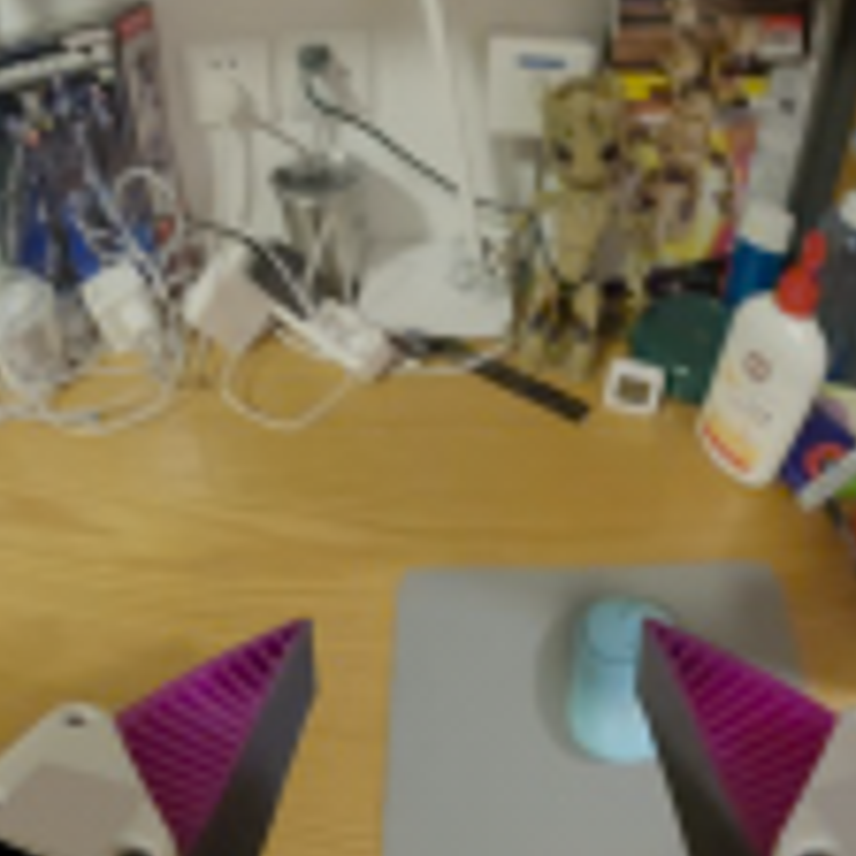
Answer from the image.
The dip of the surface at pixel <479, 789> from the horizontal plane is 1 deg.
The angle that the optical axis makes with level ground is 47 deg.
